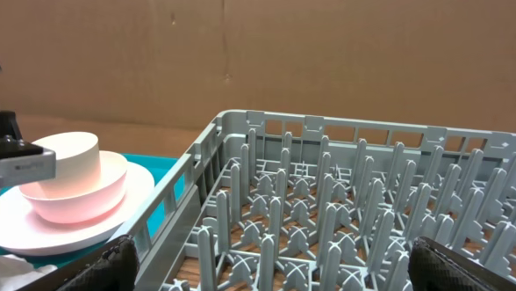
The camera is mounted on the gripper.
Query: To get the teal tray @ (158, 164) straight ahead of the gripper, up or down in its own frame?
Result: down
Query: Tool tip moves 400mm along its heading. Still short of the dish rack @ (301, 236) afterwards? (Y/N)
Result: N
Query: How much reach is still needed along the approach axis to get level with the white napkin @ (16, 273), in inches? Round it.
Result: 4in
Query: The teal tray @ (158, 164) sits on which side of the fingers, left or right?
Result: left
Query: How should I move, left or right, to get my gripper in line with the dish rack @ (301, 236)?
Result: right
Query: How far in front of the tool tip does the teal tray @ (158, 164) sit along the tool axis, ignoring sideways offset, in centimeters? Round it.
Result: 35cm
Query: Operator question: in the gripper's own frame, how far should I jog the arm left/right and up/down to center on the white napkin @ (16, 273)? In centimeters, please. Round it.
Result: left: 23cm, down: 14cm
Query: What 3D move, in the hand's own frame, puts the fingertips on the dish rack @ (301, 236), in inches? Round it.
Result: right: 1in, down: 6in, forward: 7in
